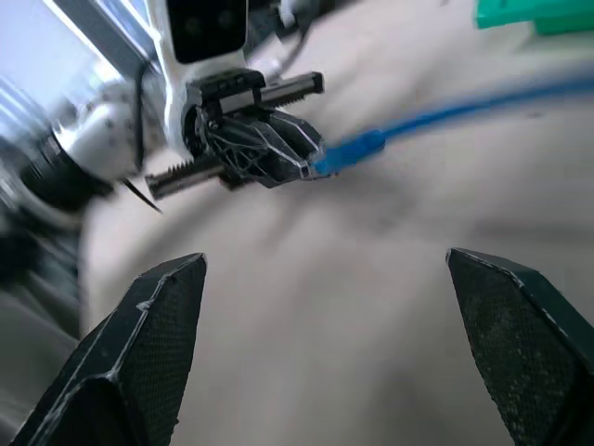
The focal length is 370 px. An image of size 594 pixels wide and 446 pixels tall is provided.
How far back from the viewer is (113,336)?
0.206 ft

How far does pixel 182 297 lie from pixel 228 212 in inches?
7.22

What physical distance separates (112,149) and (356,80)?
19.4 cm

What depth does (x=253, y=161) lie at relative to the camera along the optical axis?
0.545 ft

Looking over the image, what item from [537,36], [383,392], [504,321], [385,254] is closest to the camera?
[504,321]

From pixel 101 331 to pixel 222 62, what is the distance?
169 millimetres

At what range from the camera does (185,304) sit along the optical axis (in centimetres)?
8.4

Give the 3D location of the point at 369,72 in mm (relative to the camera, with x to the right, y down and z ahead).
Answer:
(63, -122, 294)

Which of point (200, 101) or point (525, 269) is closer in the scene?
point (525, 269)

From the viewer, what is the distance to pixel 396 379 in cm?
11.1

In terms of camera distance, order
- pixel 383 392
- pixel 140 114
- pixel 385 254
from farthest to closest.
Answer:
pixel 140 114 → pixel 385 254 → pixel 383 392

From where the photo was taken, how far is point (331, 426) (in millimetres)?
115

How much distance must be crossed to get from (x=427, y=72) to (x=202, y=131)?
0.504 ft

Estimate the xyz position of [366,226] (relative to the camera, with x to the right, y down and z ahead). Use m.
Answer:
(0.034, 0.001, 0.169)

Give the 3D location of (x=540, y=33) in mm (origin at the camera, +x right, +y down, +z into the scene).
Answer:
(139, -105, 201)

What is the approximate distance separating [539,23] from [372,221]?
148 mm

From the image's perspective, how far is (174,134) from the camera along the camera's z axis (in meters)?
0.210

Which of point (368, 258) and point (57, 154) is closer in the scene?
point (368, 258)

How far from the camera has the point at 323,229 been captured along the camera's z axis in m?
0.184

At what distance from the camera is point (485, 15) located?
19.6cm

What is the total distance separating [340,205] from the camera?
0.189m

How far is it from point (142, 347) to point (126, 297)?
0.042ft

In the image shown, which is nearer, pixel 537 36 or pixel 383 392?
pixel 383 392
